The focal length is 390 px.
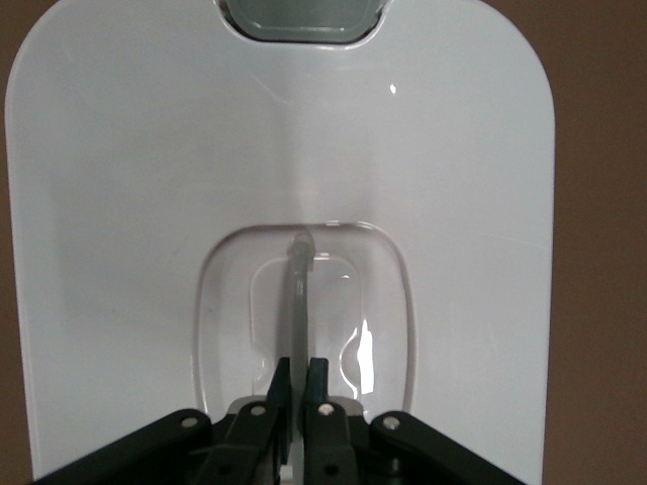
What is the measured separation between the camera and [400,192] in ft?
0.554

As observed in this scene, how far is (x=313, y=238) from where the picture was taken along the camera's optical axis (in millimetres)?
170

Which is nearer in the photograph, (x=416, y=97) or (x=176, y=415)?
(x=176, y=415)

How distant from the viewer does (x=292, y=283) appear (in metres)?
0.168

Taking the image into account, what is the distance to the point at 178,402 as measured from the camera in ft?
0.562

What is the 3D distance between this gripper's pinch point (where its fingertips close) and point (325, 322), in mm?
32

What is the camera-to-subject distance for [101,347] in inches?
6.51

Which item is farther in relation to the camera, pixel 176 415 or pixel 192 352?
pixel 192 352

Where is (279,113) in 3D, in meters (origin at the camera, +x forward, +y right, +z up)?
(0.159, -0.019, 0.054)

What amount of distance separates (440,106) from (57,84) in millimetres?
153

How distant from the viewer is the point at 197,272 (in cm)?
16.6

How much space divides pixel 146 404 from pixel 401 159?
0.505 ft

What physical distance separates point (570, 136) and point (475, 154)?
0.055 meters

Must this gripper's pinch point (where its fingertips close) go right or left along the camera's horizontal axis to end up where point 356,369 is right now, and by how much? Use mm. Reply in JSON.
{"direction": "right", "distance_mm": 24}

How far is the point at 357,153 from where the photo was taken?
0.542 ft

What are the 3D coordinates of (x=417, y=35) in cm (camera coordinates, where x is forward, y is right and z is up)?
(16.2, 3.8, 8.8)

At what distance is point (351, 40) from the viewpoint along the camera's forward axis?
15.9 cm

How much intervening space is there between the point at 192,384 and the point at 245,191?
88 mm

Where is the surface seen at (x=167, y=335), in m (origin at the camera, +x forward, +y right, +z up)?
(0.168, -0.068, -0.038)

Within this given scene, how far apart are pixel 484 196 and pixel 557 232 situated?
0.050 metres

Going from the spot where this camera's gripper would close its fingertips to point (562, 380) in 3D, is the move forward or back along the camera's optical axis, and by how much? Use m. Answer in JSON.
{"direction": "forward", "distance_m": 0.041}

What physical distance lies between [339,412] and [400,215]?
0.087 metres

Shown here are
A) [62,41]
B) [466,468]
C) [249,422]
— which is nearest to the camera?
[466,468]

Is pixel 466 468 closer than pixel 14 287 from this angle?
Yes

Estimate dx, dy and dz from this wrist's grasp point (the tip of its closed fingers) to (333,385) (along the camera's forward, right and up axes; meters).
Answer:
(0.013, 0.013, -0.001)

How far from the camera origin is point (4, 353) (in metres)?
0.164

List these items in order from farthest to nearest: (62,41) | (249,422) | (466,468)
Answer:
1. (62,41)
2. (249,422)
3. (466,468)
